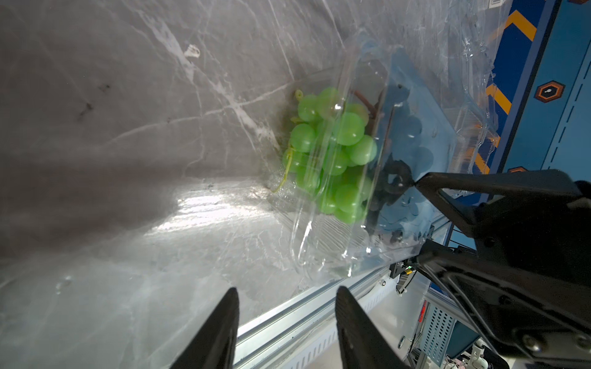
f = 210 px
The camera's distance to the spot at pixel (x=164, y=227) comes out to 0.122 m.
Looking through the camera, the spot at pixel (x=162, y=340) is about 0.139 m away.
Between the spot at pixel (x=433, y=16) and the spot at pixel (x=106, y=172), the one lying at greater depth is the spot at pixel (x=433, y=16).
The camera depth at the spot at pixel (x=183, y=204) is 0.125 m.
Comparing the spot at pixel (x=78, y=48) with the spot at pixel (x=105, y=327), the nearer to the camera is the spot at pixel (x=78, y=48).
